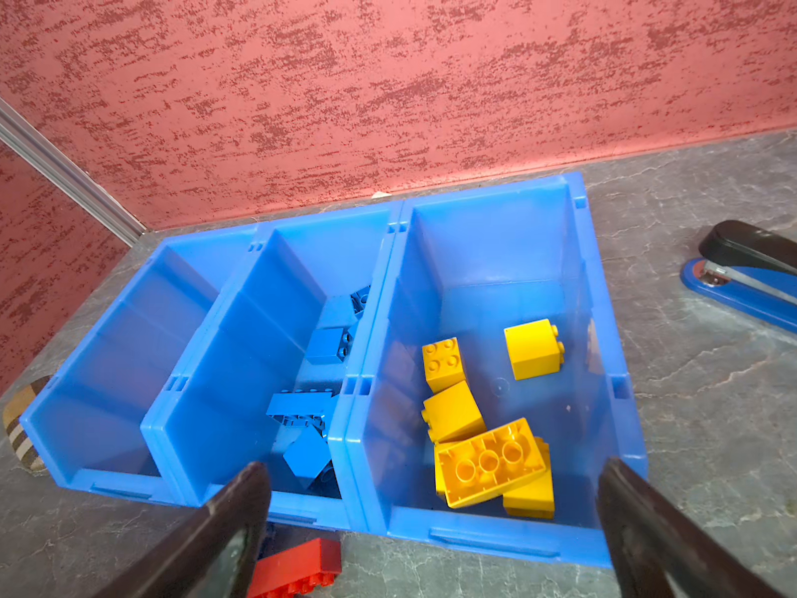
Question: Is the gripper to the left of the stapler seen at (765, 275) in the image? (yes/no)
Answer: Yes.

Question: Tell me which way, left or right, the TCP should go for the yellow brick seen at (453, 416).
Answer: Right.

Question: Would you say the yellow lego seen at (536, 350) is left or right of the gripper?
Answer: Right.

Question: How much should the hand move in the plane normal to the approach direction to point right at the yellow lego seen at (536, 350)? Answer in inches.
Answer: Right by 3.4 inches; down by 2.9 inches.

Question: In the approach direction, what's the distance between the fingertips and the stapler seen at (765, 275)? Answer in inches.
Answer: Approximately 6.9 inches.

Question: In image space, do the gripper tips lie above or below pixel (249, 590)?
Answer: Above.

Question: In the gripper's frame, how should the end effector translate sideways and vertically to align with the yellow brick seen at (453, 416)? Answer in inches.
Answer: Right by 0.7 inches; down by 4.3 inches.

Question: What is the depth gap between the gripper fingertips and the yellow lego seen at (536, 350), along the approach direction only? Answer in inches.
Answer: Approximately 6.5 inches.

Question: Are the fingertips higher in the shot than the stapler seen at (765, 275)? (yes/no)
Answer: No.

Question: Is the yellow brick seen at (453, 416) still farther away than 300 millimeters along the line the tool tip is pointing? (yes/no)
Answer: No.

